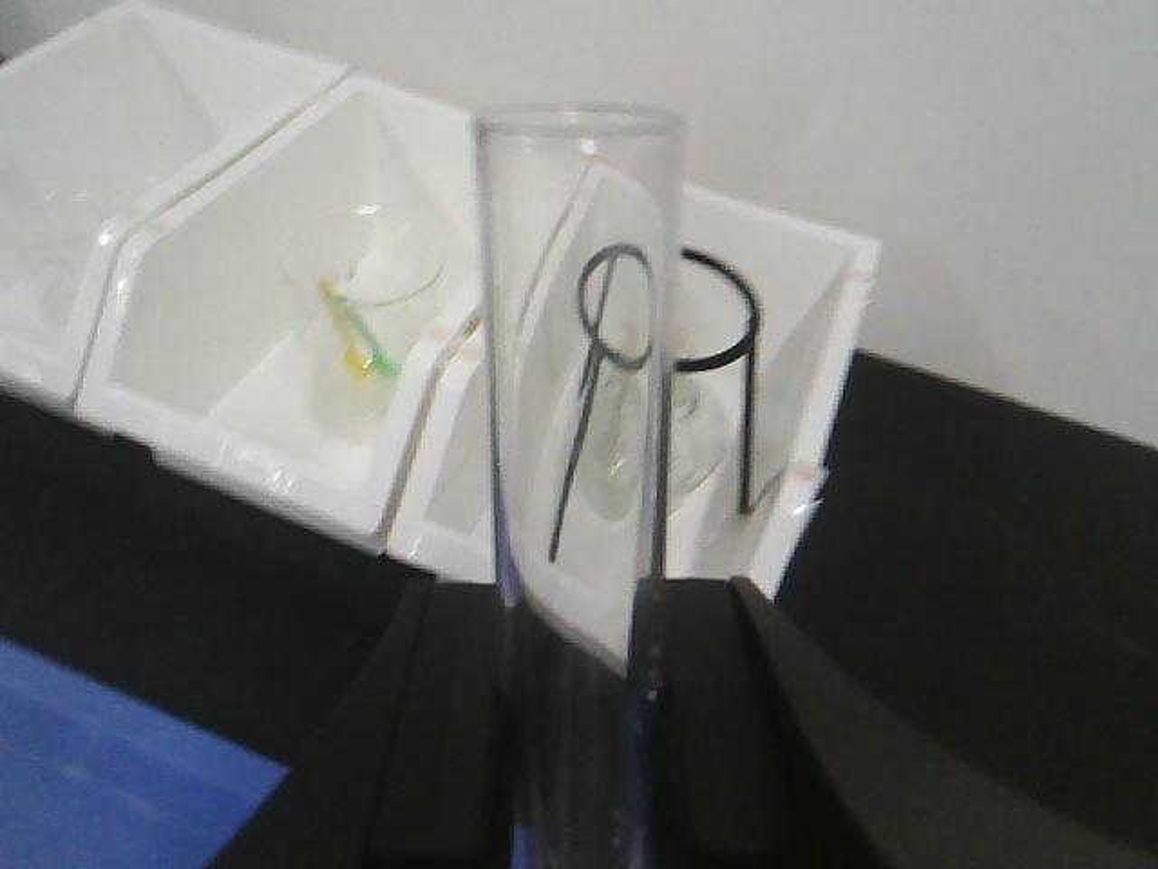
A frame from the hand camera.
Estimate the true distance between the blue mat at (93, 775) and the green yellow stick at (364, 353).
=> 9in
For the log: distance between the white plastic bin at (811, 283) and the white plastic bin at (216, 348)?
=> 12in
